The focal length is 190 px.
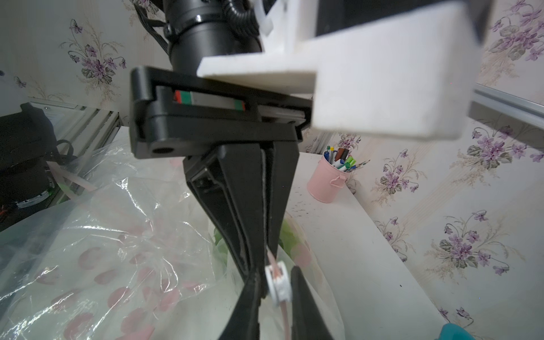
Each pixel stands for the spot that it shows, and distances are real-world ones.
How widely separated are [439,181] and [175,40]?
60.9cm

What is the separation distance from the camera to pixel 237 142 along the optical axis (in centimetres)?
9.4

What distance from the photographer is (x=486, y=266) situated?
401 mm

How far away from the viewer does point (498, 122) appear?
1.317 feet

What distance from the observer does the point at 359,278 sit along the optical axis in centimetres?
41.7

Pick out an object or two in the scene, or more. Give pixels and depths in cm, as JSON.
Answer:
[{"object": "white slider", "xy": [278, 283], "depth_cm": 9.7}]

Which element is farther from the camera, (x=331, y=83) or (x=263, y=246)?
(x=263, y=246)

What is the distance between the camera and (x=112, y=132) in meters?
0.50

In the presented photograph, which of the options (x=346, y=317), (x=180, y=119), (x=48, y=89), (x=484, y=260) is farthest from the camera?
(x=48, y=89)

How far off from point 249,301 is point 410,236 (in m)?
0.61

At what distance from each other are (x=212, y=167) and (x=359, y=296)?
1.387 feet

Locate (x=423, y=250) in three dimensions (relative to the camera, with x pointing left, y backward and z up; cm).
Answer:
(-38.9, -49.6, -19.9)

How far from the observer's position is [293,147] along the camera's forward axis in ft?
0.35

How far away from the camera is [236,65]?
0.254 feet

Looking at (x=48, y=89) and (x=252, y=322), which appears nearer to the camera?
(x=252, y=322)

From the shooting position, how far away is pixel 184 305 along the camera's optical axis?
275 millimetres

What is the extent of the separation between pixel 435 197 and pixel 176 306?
23.66 inches

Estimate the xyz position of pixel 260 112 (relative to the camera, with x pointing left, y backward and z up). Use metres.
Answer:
(0.007, -0.101, 0.028)
